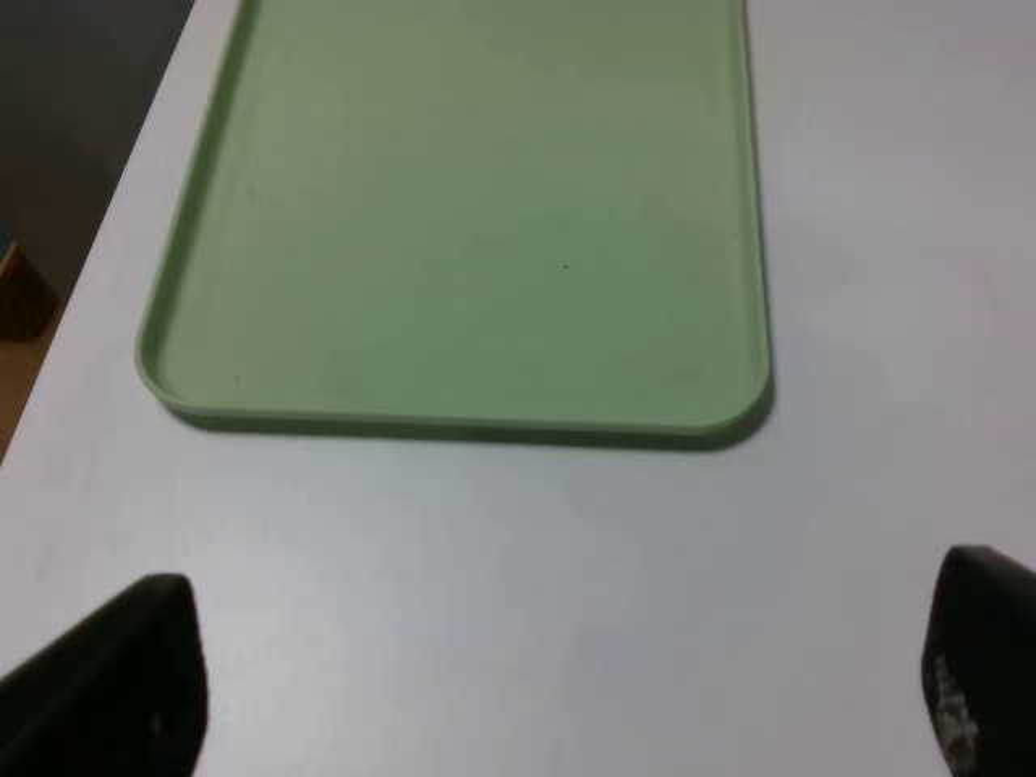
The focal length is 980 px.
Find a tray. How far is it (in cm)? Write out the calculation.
Pixel: (470, 217)
Edge pixels: (175, 220), (756, 220)
Size in pixels = 756 − 175 = 581 px
Real size ≈ 25.9 cm
Distance from the camera = focal length × real size / size in pixels = 980 × 25.9 / 581 = 43.7 cm
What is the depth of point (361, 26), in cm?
51.5
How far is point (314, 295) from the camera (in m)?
0.426
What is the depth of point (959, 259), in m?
0.433
